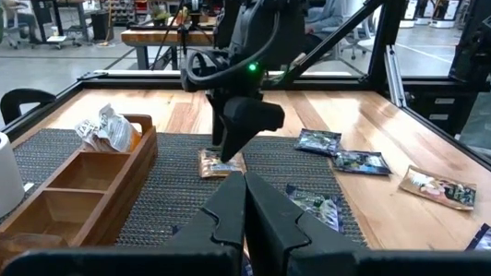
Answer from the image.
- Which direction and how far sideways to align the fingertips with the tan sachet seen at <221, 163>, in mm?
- left by 11 mm
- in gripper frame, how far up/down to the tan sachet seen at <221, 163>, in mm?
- down by 128 mm
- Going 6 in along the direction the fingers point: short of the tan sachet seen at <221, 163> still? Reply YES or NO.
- YES
